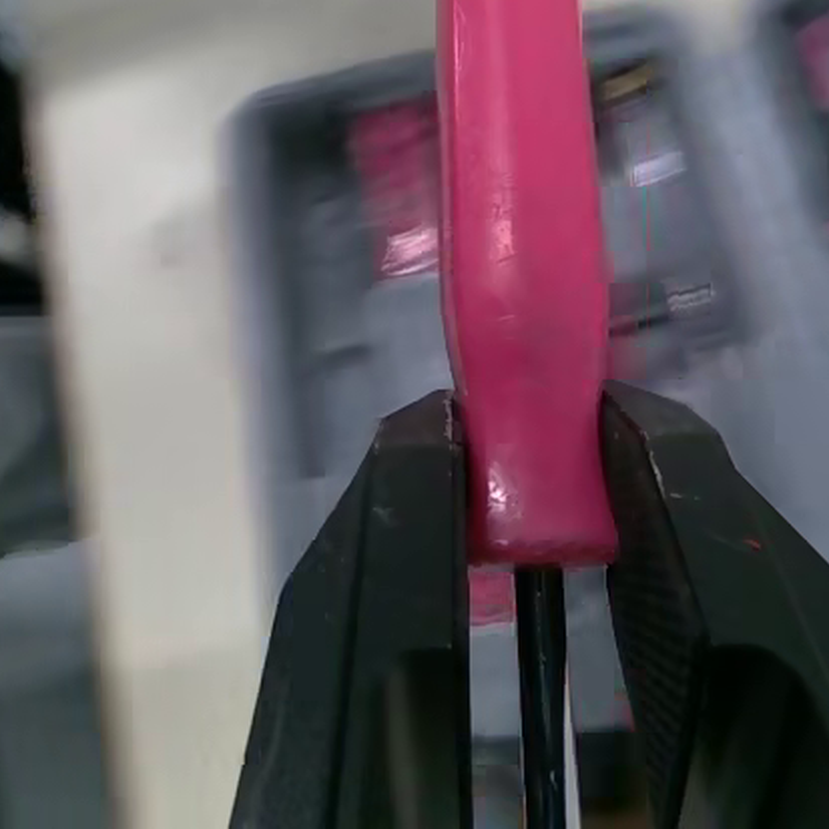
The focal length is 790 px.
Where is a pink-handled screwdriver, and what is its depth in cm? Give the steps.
Position in the image: (510, 207)
Edge pixels: (456, 382), (603, 374)
Apparent size = sqrt((603 - 456)^2 + (382 - 374)^2) = 147 px
Real size: about 1.7 cm
Depth = focal length * real size / apparent size = 790 * 1.7 / 147 = 9.1 cm
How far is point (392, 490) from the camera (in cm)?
7.3
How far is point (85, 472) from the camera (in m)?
0.20
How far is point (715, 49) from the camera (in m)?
0.19
